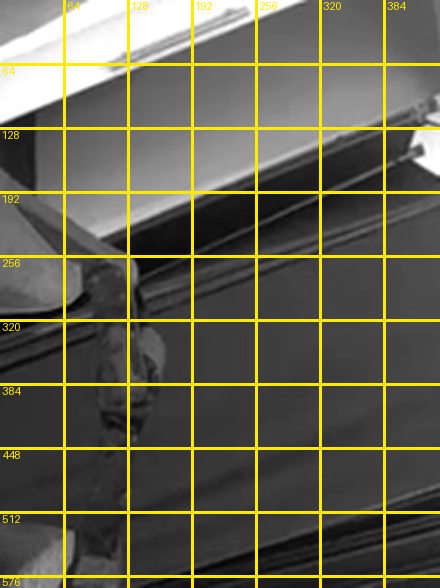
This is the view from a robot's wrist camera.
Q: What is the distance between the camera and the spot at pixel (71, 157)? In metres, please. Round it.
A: 3.8
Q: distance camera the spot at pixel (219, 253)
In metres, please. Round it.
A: 2.7
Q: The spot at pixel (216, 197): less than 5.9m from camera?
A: yes
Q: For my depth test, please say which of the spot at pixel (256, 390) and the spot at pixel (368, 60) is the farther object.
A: spot at pixel (368, 60)
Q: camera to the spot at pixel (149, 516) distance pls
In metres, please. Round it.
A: 2.8
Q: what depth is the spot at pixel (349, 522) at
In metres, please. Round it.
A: 3.0
